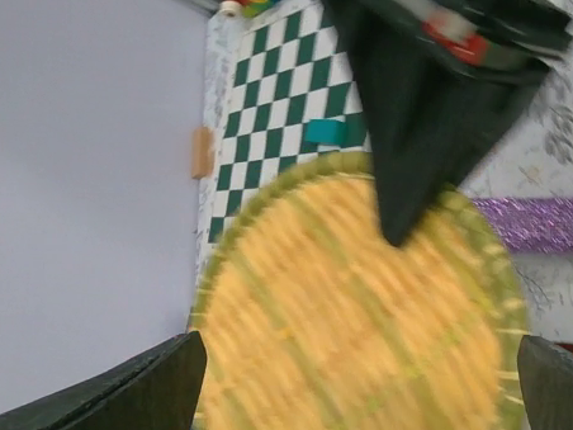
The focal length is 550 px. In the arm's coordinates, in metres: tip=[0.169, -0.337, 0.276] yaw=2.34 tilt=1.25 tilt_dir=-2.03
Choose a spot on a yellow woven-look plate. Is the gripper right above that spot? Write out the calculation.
Yellow woven-look plate: pixel (359, 410)
Going straight down, the gripper lands at: (492, 363)
Error right in the picture: about -0.064 m
Error up in the picture: about -0.016 m
Picture right, in the arm's axes = (cos(yaw), sin(yaw)) = (cos(2.34), sin(2.34)) = (-0.696, 0.718)
Picture up, in the arm's axes = (-sin(yaw), cos(yaw)) = (-0.718, -0.696)
Move = error right * picture right + error up * picture up = -0.064 * (-0.696, 0.718) + (-0.016) * (-0.718, -0.696) = (0.056, -0.035) m
Target = tip + move = (0.169, -0.337) + (0.056, -0.035) = (0.225, -0.372) m
Distance to move = sqrt(0.056^2 + (-0.035)^2) = 0.066 m
Lined up (within 0.02 m)? 0.066 >= 0.02, so no
